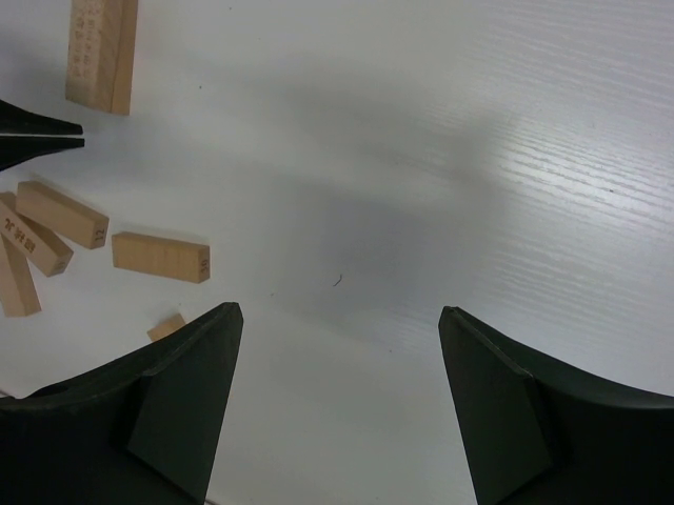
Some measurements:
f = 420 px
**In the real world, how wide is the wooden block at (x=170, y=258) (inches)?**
About 1.1 in.

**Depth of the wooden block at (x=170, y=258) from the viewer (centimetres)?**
About 29.0 cm.

